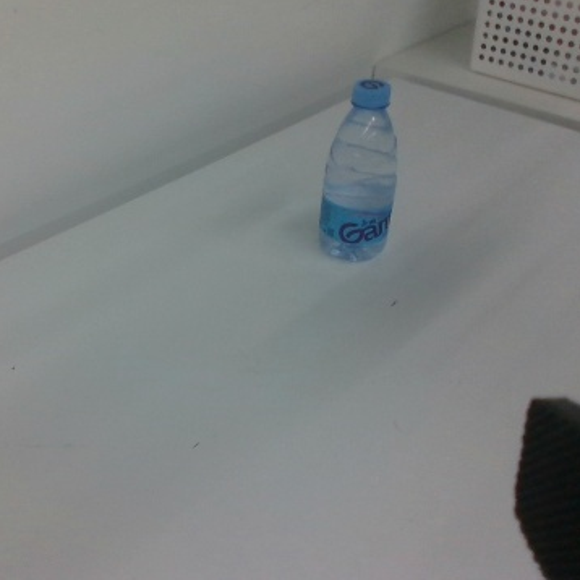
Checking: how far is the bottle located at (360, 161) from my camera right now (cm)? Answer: 64.0 centimeters
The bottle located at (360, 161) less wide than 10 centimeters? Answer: yes
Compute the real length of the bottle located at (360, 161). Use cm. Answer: 16.3 centimeters
